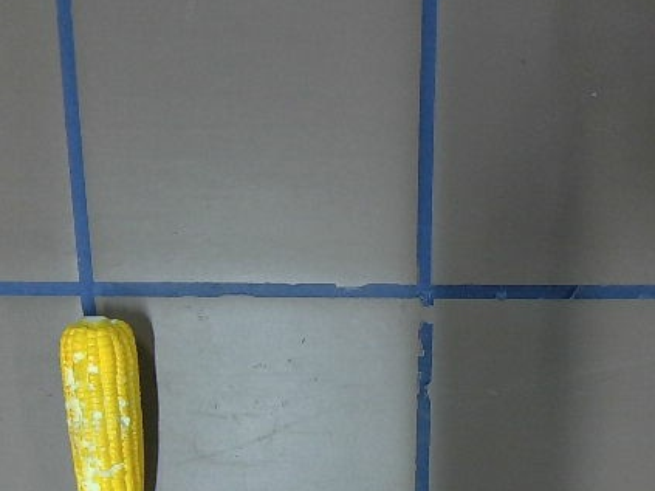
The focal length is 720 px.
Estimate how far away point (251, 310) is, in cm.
50.2
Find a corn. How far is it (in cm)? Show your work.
Pixel: (99, 363)
Endpoints: (70, 445), (141, 439)
Size in the image = √((141 - 70)² + (445 - 439)²) = 71 px
True size ≈ 4.5 cm
Distance = focal length · true size / size in the image = 720 · 4.5 / 71 = 45.6 cm
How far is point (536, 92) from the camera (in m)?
0.467
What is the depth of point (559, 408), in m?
0.512
